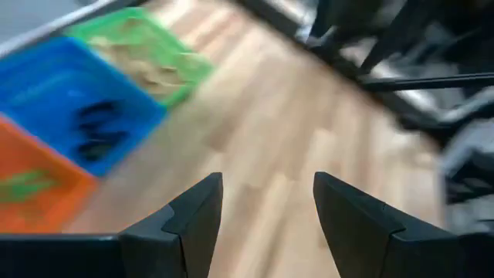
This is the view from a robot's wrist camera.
The side-to-side move that centers the gripper on the blue basket @ column 57, row 78 is 25.1cm to the left.
The alignment correction needed for the orange basket @ column 38, row 215 in the end effector's frame is 22.4cm to the left and 10.1cm down.
Aiming the tool tip at the green basket @ column 167, row 49 without moving forward requires 13.9cm to the left and 5.7cm up.
In the gripper's forward direction, the gap from the tips to the green basket @ column 167, row 49 measures 32.0cm.
